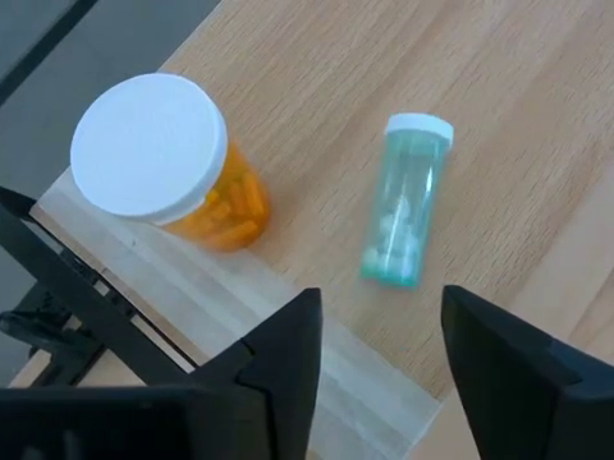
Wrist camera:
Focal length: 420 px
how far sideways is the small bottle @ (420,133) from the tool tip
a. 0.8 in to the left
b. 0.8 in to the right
b
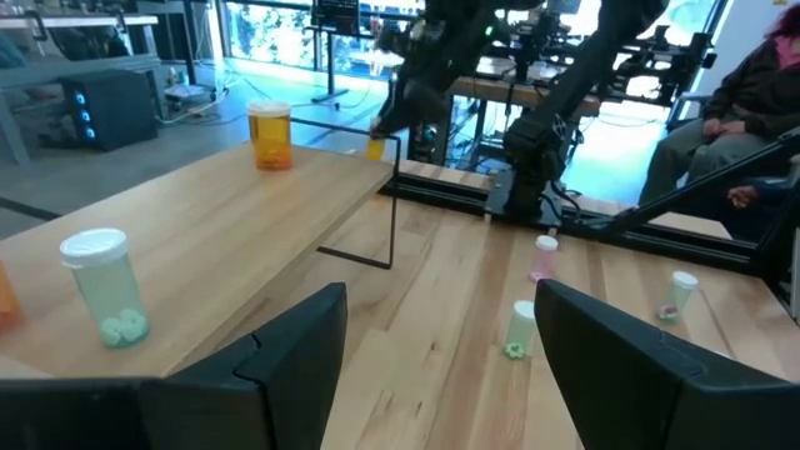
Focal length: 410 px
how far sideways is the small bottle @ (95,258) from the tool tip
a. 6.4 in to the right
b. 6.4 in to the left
b
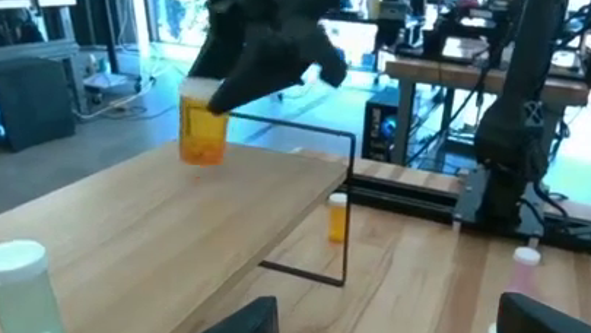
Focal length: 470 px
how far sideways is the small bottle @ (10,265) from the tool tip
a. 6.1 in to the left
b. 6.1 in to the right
a
